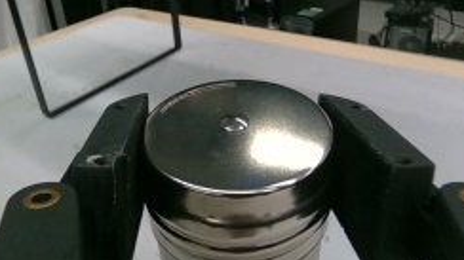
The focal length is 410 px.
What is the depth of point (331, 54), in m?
0.468
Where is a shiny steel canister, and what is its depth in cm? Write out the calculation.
Location: (238, 133)
Opposite edges: (149, 205), (328, 205)
Apparent size = 328 - 149 = 179 px
Physical size: about 3.2 cm
Depth = focal length * physical size / apparent size = 410 * 3.2 / 179 = 7.3 cm
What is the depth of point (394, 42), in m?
1.526
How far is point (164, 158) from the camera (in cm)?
7.1
